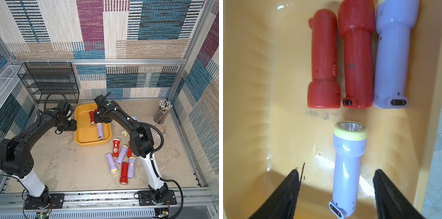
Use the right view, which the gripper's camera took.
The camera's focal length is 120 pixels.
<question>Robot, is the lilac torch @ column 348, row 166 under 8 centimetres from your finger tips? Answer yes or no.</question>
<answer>Yes</answer>
